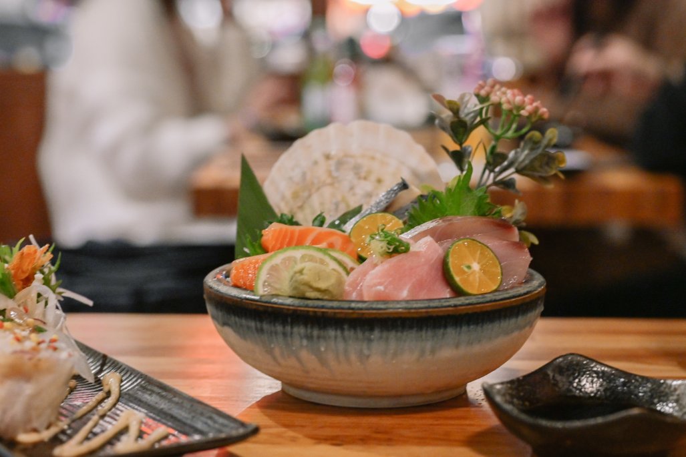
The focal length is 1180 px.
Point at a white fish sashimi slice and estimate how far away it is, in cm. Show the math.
Pixel: (463, 228)
Opposite edges: (402, 235), (516, 228)
Apparent span = √((516 − 402)² + (235 − 228)²) = 114 px
Physical span ≈ 6.0 cm
Depth = focal length × physical span / apparent span = 1180 × 6.0 / 114 = 62.1 cm
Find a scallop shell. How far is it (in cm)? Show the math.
Pixel: (346, 169)
Opposite edges: (263, 187), (425, 151)
Apparent span = √((425 − 263)² + (187 − 151)²) = 166 px
Physical span ≈ 10.2 cm
Depth = focal length × physical span / apparent span = 1180 × 10.2 / 166 = 72.5 cm
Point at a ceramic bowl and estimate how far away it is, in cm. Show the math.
Pixel: (374, 341)
Opposite edges: (220, 333), (522, 341)
Apparent span = √((522 − 220)² + (341 − 333)²) = 302 px
Physical span ≈ 14.8 cm
Depth = focal length × physical span / apparent span = 1180 × 14.8 / 302 = 57.8 cm
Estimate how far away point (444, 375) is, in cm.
58.6
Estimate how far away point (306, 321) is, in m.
0.568
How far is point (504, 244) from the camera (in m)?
0.611
